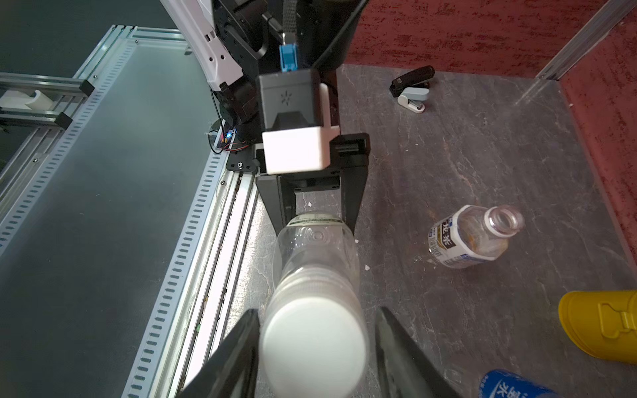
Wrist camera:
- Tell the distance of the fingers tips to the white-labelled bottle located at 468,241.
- Something like 0.237m.
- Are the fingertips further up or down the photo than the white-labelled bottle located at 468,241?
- The fingertips are further down in the photo.
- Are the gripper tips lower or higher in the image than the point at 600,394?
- In the image, the gripper tips appear higher than the point at 600,394.
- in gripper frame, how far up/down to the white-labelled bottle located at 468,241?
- Move the gripper 0.070m down.
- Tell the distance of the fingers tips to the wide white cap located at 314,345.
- Something like 0.024m.
